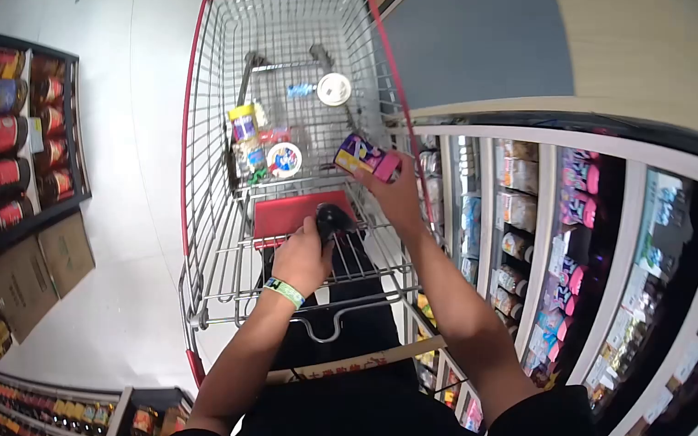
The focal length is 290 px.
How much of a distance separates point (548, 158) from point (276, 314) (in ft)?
1.98

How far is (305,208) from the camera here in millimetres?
648

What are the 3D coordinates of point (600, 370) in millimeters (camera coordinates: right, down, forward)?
(584, 340, 383)

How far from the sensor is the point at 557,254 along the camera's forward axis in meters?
0.53

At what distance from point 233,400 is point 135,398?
6.351ft

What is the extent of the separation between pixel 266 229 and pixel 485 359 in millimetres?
477

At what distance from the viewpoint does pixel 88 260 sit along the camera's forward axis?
104.5cm

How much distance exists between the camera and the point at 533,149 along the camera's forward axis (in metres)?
0.59

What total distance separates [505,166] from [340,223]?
1.637ft

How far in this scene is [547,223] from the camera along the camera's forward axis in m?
0.53

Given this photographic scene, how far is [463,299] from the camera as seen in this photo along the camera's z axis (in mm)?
354

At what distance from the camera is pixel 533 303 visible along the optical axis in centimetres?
59.4

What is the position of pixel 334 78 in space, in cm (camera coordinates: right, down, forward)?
(-4.1, -40.2, 74.5)

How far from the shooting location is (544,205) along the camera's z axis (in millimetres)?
530

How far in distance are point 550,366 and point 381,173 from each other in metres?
0.75

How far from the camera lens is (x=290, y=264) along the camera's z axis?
403 mm

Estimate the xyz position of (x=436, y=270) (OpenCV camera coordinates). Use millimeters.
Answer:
(124, 73, 381)

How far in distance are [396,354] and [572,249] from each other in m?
0.53
